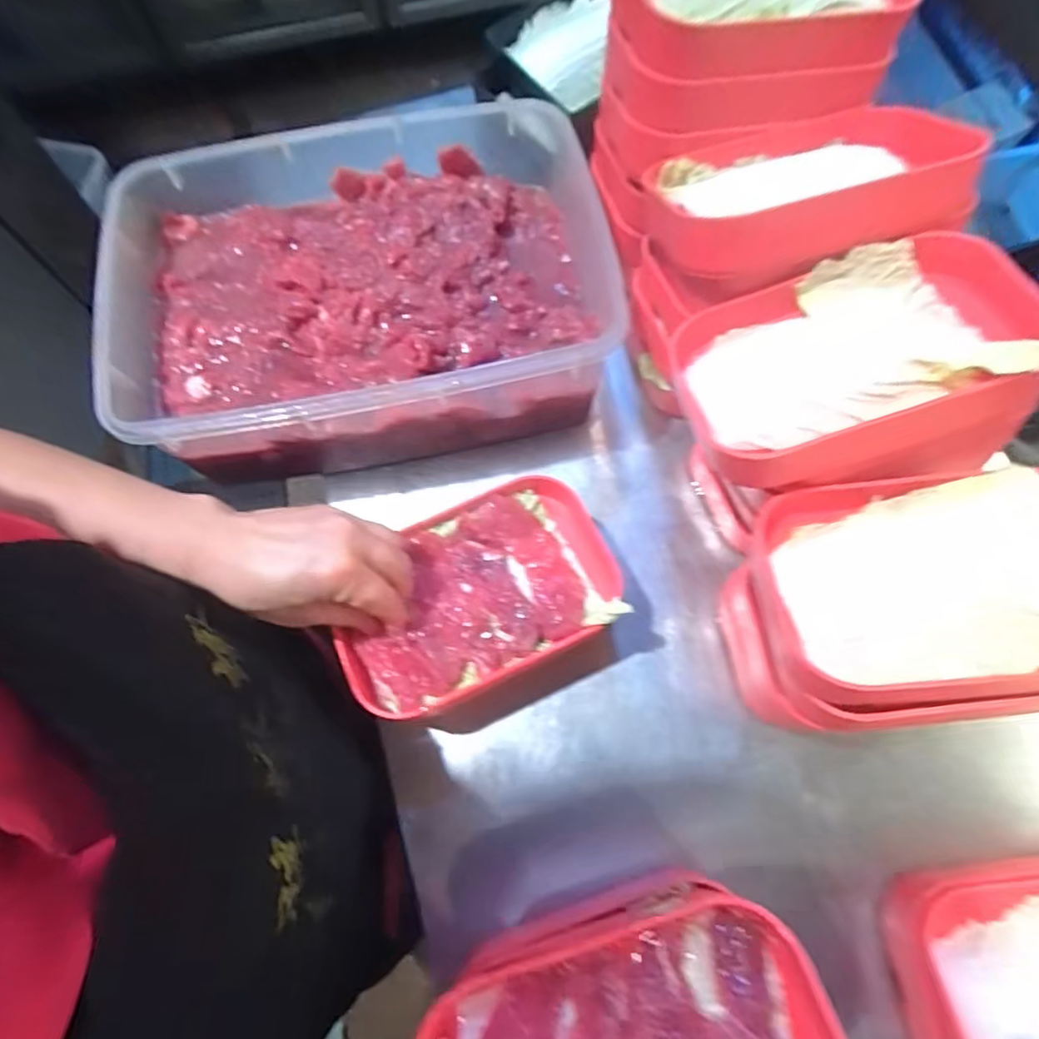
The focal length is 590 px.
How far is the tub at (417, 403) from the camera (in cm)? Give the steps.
Endpoints: (92, 340), (616, 249)
Physical size ≈ 42.9 cm
Size in pixels = √((616 − 92)² + (340 − 249)²) = 532 px
Distance = focal length × physical size ÷ size in pixels = 590 × 42.9 ÷ 532 = 47.6 cm
